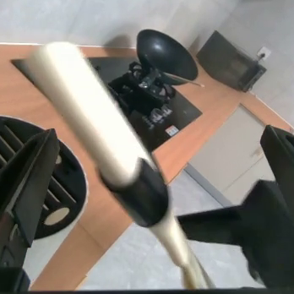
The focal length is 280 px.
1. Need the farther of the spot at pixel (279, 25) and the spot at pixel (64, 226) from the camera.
the spot at pixel (279, 25)
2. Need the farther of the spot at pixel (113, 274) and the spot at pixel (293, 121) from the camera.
the spot at pixel (293, 121)
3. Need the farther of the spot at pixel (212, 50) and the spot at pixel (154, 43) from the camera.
the spot at pixel (212, 50)
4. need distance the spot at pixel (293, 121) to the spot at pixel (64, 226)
211 cm
